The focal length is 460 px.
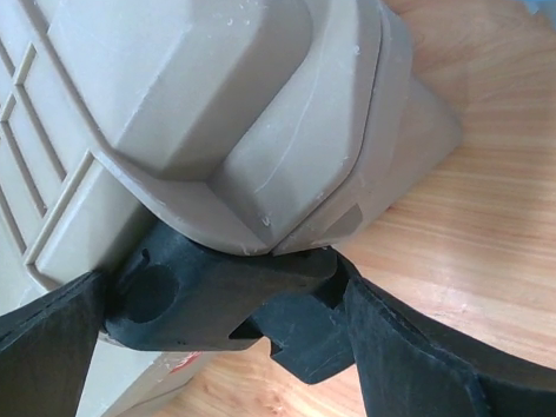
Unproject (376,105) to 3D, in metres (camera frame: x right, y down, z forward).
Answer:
(0.023, -0.024, 0.111)

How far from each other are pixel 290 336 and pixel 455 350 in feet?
0.25

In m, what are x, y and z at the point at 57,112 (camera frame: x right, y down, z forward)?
(-0.066, -0.029, 0.134)

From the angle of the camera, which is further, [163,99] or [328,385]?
[328,385]

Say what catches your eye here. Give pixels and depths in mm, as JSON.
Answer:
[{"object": "black end latch", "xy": [211, 297], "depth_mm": 117}]

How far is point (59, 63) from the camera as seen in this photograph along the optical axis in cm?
13.4

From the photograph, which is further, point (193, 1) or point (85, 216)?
point (85, 216)

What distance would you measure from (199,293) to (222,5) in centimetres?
6.8

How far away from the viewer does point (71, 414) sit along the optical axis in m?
0.12

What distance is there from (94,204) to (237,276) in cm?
4.5

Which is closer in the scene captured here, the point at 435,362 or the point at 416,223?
the point at 435,362

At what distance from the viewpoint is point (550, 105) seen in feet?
0.74

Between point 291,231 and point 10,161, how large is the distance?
101 mm

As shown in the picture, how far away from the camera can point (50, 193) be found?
0.14m

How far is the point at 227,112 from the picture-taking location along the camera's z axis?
0.11 meters

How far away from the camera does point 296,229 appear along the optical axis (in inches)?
4.60

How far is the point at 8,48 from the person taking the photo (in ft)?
0.50

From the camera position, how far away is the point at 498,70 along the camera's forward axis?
9.38 inches
